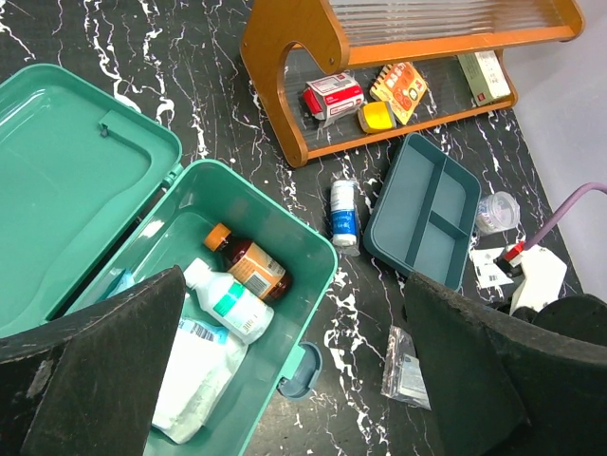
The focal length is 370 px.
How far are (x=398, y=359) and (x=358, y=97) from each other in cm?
35.6

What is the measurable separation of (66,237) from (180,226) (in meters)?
0.135

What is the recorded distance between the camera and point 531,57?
2.399 ft

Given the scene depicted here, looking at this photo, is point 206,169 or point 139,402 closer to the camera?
point 139,402

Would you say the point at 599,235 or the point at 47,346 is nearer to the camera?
the point at 47,346

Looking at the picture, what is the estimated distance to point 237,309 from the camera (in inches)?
14.45

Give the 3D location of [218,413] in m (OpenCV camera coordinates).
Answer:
(-0.075, 0.175, 0.354)

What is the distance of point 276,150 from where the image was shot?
0.489 meters

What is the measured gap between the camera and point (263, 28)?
439 mm

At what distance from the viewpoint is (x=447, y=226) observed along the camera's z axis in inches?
21.78

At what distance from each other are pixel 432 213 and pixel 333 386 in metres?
0.280

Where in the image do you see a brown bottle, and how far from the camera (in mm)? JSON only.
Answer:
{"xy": [248, 266], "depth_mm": 385}

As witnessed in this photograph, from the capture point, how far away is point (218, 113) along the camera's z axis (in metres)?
0.469

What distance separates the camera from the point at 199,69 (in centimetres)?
47.5

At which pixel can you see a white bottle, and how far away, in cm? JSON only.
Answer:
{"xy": [228, 302], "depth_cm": 36.5}

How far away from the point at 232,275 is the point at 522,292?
285mm

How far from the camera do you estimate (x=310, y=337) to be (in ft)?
1.441

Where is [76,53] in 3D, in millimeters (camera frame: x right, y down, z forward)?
(-250, -200, 417)

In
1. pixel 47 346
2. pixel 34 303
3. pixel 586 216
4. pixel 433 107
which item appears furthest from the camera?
pixel 586 216

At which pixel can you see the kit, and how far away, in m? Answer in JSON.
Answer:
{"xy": [285, 334], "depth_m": 0.335}

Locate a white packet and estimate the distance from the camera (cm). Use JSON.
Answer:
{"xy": [194, 380], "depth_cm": 33.7}
